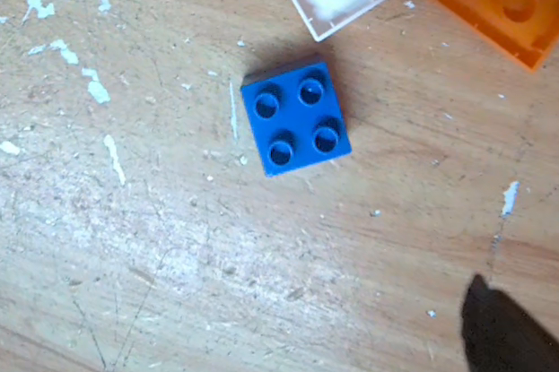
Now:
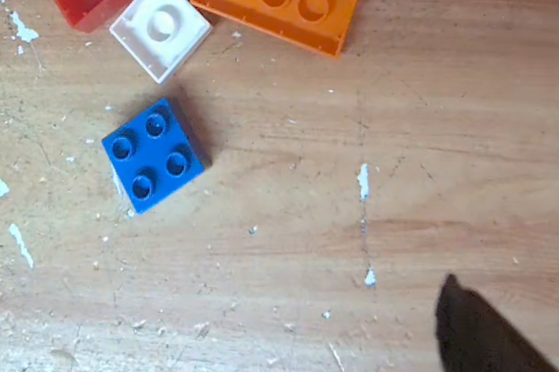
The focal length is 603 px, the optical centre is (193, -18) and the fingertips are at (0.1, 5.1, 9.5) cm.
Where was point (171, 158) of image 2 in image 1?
[321, 132]
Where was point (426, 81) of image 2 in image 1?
out of view
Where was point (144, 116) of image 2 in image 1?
[298, 77]
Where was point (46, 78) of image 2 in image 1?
out of view
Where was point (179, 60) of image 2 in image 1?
[345, 20]
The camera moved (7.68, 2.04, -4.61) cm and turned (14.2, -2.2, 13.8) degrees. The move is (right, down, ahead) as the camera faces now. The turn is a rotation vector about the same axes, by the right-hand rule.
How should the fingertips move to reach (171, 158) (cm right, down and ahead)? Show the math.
Same point in image 1: (321, 132)
Lens distortion: small
With the camera's turn undone = (321, 132) rotated by (-14.2, 2.2, -13.8) degrees = (413, 262)
Parallax in x = 413 − 171 = 242 px
Pixels from centre = 413 − 193 = 220 px
Depth = (focal length × move right − pixels from centre × move ahead) / parallax = (603 × 7.68 − 220 × (-4.61)) / 242 = (4631.04 − (-1014.2)) / 242 = 5645.24 / 242 = 23.3 cm
Right of the camera ≈ -0.9 cm
Down from the camera ≈ 6.4 cm
From the fingertips = (right, down, depth) − fingertips = (-0.9, 6.4, 23.3) − (0.1, 5.1, 9.5) = (-1.0, 1.3, 13.8) cm
Between the fingers? no
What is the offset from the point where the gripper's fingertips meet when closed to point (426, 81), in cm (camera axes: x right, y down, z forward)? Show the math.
Same point in image 1: out of view, so can't triangulate
Depth ≈ 24.4 cm
Right of the camera ≈ 9.4 cm
Down from the camera ≈ 3.7 cm
From the fingertips = (right, down, depth) − fingertips = (9.4, 3.7, 24.4) − (0.1, 5.1, 9.5) = (9.3, -1.4, 14.9) cm
Between the fingers? no
